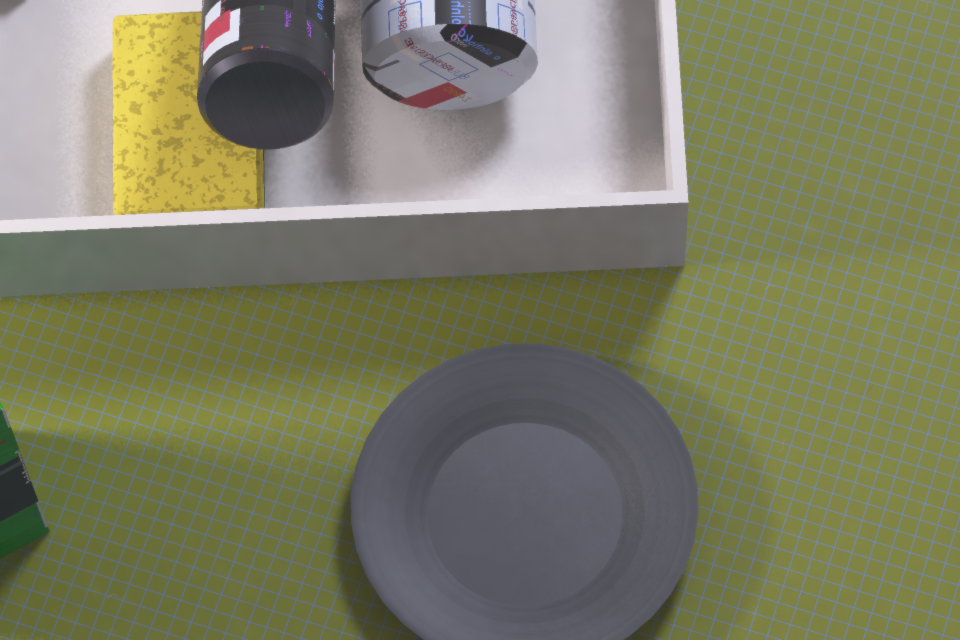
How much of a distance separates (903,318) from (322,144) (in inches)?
12.10

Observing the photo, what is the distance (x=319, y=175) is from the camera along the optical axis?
1947mm

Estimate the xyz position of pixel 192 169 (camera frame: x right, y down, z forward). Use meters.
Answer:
(-0.144, -0.075, 1.916)

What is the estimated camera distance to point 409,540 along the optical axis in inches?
73.27

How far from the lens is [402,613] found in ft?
6.027

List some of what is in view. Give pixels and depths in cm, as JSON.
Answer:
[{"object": "plate", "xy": [524, 499], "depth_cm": 187.3}]

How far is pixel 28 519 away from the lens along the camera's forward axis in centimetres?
185.0

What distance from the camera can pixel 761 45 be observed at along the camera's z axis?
197.3 centimetres

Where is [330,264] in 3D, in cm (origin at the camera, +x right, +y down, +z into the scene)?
(-7.4, -2.8, 190.8)

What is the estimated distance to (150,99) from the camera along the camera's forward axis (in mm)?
1932

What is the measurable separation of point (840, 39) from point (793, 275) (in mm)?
136

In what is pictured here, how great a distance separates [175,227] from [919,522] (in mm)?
389

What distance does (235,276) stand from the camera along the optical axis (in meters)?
1.917

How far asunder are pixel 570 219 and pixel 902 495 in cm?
21.1

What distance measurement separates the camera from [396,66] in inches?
75.08
